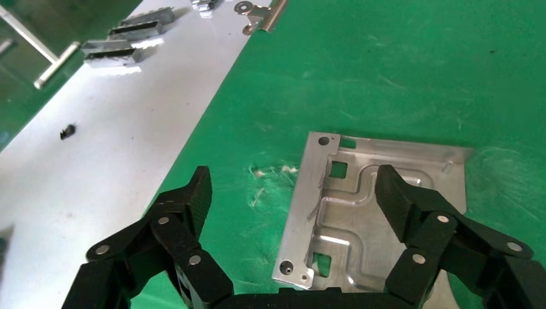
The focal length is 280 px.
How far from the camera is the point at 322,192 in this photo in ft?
0.67

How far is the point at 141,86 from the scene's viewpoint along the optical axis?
52.6cm

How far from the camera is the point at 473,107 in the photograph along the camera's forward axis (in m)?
0.21

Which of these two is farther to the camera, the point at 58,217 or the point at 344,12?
the point at 58,217

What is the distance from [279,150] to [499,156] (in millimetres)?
156

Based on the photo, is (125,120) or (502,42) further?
(125,120)

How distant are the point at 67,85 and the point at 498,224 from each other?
0.74 meters

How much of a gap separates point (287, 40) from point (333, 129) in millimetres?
138

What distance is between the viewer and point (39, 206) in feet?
1.43

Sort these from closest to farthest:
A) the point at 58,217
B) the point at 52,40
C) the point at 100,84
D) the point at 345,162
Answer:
the point at 345,162 < the point at 58,217 < the point at 100,84 < the point at 52,40

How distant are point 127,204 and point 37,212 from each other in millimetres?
165

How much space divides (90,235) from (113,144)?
0.15 meters

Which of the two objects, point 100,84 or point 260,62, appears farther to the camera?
point 100,84

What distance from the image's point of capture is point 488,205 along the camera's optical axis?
0.573ft

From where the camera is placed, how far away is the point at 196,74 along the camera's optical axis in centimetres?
50.9

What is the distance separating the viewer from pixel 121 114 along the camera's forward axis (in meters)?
0.50

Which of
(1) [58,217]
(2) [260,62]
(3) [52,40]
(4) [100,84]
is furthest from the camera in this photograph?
(3) [52,40]

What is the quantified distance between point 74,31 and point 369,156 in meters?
2.79

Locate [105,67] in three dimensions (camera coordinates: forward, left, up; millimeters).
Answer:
(589, 357, 192)

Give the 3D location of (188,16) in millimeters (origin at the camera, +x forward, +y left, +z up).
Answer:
(621, 189, 316)

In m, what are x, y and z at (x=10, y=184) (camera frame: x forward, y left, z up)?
(0.481, 0.455, -0.046)

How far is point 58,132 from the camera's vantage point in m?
0.52

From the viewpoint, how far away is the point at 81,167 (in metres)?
0.46
